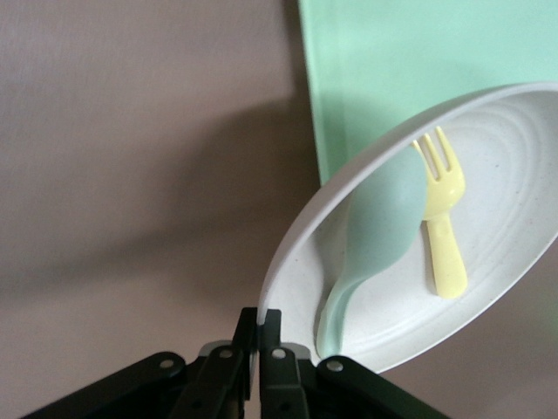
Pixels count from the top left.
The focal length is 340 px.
Checking: how far is the surface at column 372, row 83 from my camera right now in inches? No need to be exact. Answer in JSON.

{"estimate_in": 9}

What's the distance from my viewpoint to the fork at pixel column 442, row 236 in inches? No need to be exact. Answer in JSON.

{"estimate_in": 8}

Which has the larger depth value, the surface at column 16, row 385 or the surface at column 197, row 31? Answer in JSON.

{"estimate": "surface at column 16, row 385"}

Give the depth of the plate at pixel column 496, row 227 relative to the camera. Answer in inches. No need to be exact. Answer in JSON.

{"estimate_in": 8}

Which one is more distant from the lens: the surface at column 513, row 204 or the surface at column 448, row 298? Answer in JSON.

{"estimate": "surface at column 448, row 298"}

How far off is the surface at column 114, row 84 from whoever took this picture in inches? No need to be exact. Answer in JSON.

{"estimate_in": 7}

